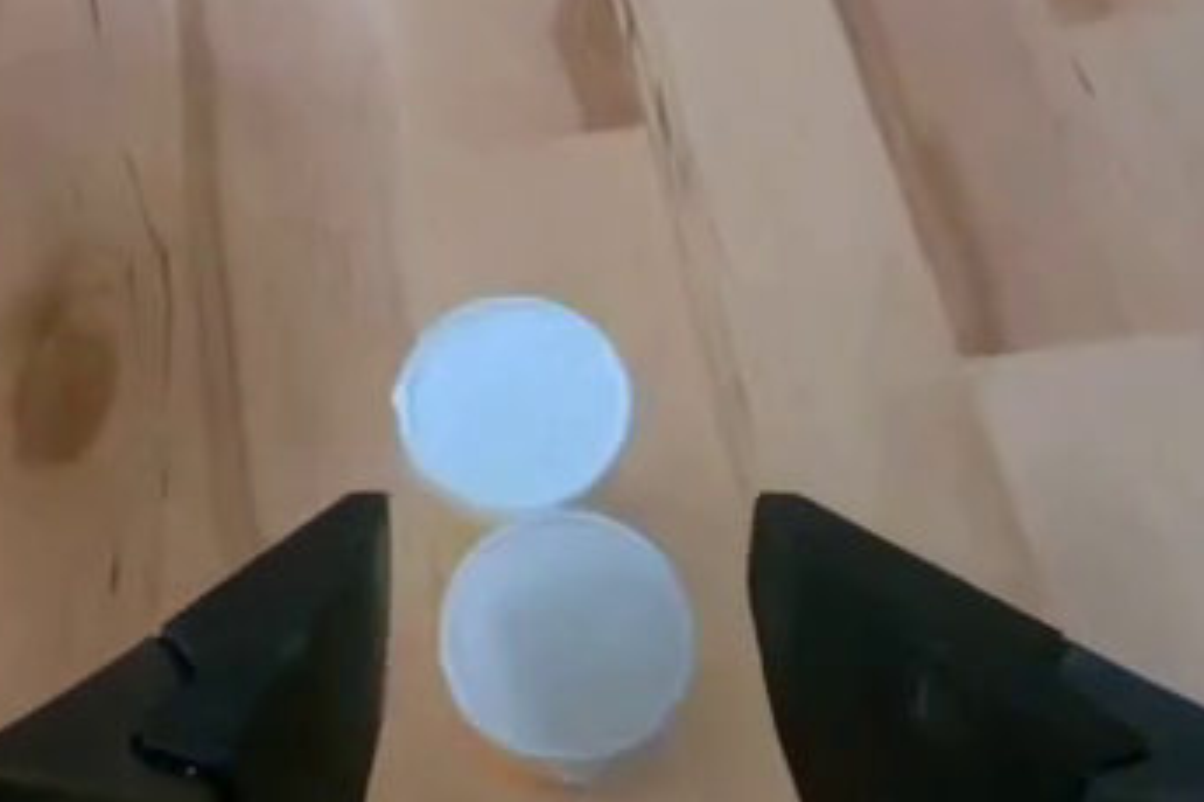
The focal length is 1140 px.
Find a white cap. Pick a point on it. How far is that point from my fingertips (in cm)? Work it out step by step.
Where the fingertips would meet: at (592, 551), depth ≈ 11.0 cm
White cap: at (516, 393), depth ≈ 12.8 cm
Ahead = object depth - fingertip depth = 12.8 - 11.0 = 1.8 cm
Right of the fingertips ≈ -0.7 cm
Down from the fingertips ≈ -1.4 cm
Distance = √(ahead² + right² + down²) = √(1.8² + (-0.7)² + (-1.4)²) = 2.4 cm
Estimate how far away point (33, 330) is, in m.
0.202
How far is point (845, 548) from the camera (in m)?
0.092
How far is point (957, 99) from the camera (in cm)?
22.3
